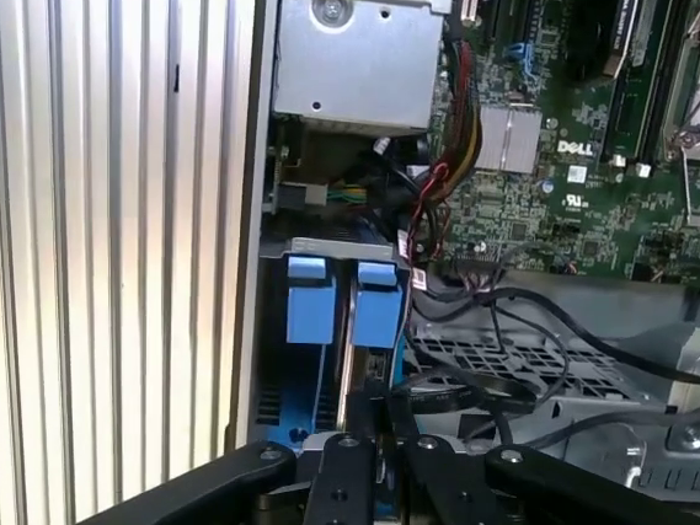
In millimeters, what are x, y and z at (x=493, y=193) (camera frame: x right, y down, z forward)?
(103, -49, 351)

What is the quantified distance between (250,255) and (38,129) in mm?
231

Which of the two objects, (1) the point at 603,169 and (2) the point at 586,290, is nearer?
(1) the point at 603,169

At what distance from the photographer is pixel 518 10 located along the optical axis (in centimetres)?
32.5

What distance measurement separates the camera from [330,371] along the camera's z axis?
10.12 inches

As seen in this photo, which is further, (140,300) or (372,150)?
(140,300)

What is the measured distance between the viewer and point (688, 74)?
1.135 ft

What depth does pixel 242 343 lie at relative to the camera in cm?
20.2

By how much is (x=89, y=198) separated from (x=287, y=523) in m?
0.311

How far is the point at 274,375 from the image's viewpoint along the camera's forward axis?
1.087 ft

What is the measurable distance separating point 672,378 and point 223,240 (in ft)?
1.023

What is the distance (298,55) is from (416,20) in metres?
0.047

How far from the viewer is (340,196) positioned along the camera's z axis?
27.8 centimetres

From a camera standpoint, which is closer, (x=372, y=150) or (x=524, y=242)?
(x=372, y=150)

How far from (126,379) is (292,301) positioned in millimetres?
219

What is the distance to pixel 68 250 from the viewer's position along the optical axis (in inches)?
13.43

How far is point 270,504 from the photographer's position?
9.4 centimetres

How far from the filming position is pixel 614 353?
348 millimetres

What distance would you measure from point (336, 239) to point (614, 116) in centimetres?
24.9

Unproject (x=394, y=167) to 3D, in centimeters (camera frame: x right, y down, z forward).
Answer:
(2.7, -5.8, 29.8)

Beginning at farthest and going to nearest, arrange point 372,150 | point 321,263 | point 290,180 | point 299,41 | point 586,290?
point 586,290
point 372,150
point 290,180
point 321,263
point 299,41

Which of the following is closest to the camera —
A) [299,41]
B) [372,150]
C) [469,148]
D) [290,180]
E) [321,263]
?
[299,41]

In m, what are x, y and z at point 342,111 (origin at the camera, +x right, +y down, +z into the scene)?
(-0.003, -0.059, 0.190)
